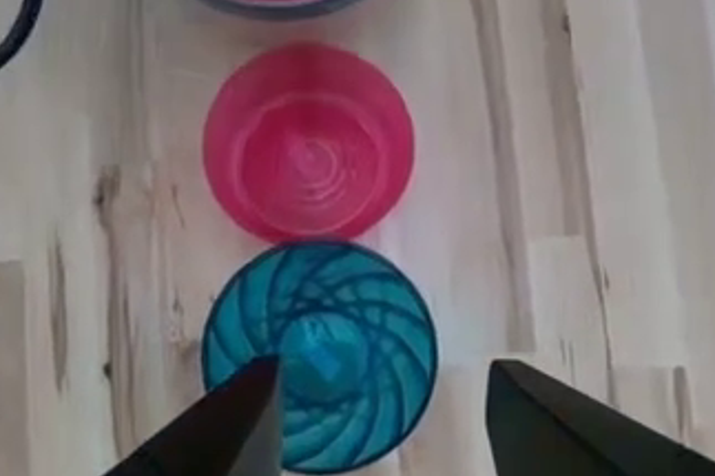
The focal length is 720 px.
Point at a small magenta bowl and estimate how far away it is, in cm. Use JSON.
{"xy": [306, 142], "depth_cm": 43.6}
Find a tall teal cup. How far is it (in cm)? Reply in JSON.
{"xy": [322, 355], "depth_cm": 27.0}
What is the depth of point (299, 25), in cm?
45.4
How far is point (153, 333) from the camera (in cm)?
43.3
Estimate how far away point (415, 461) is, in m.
0.427
